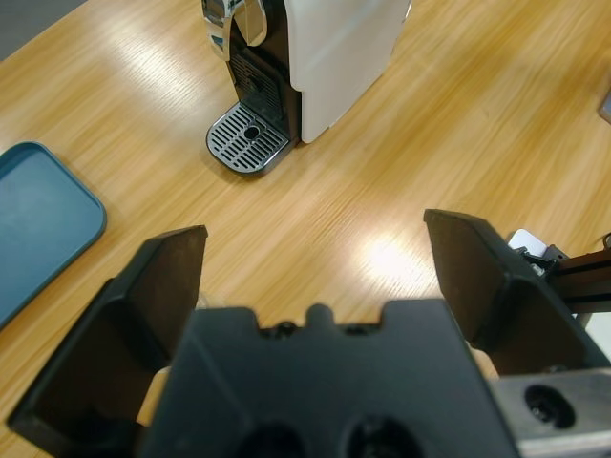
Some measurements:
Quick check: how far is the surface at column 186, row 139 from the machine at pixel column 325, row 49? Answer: Approx. 210 mm
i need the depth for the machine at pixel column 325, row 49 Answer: Approx. 250 mm
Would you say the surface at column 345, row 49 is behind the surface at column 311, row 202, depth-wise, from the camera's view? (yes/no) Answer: No
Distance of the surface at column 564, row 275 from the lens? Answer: Approx. 286 mm
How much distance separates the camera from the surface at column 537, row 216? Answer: Approx. 367 mm
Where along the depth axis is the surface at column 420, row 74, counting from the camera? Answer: Approx. 412 mm
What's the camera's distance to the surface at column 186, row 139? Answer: Approx. 364 mm
